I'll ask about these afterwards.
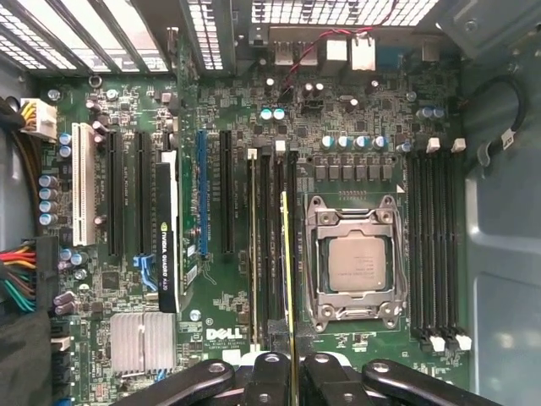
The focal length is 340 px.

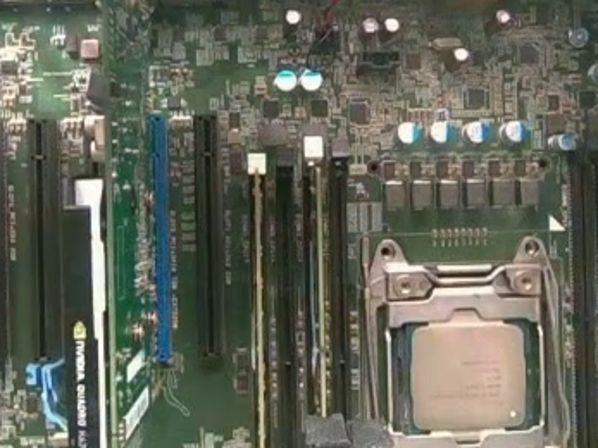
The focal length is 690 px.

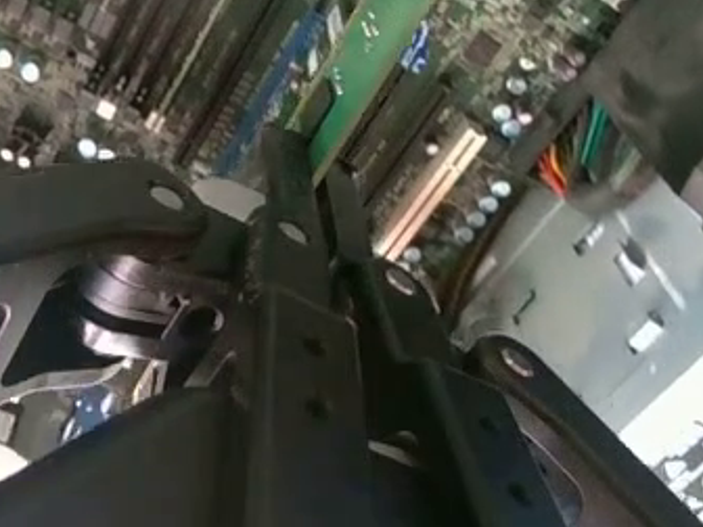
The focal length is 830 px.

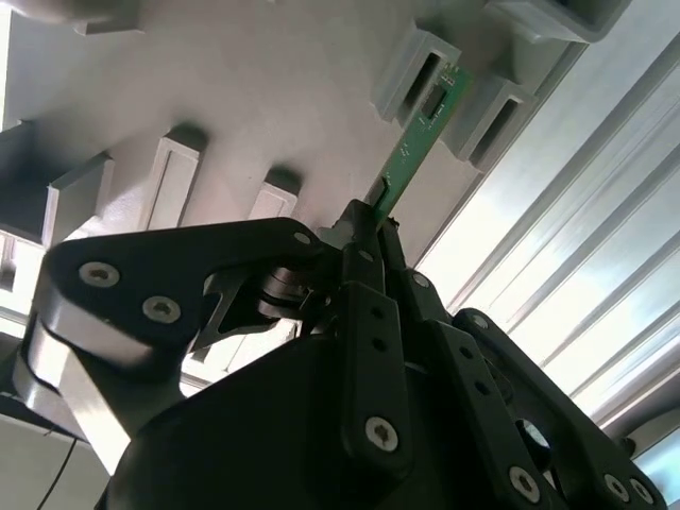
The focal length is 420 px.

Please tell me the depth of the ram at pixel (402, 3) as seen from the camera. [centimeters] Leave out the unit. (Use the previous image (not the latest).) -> 15.5
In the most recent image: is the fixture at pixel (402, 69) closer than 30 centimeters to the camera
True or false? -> true
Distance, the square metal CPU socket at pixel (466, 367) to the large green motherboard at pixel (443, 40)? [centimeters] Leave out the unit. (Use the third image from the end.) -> 12.4
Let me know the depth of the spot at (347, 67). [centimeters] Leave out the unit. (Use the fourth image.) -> 17.6
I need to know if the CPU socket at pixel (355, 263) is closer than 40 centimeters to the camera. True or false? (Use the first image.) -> true
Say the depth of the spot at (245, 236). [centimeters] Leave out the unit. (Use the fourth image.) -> 10.6
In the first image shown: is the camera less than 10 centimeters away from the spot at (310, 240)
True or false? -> false
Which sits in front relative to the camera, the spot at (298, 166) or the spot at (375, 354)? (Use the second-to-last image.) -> spot at (375, 354)
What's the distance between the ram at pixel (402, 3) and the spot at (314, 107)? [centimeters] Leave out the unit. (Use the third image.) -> 2.7
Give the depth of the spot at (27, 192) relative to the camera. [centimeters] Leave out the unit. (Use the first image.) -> 23.6
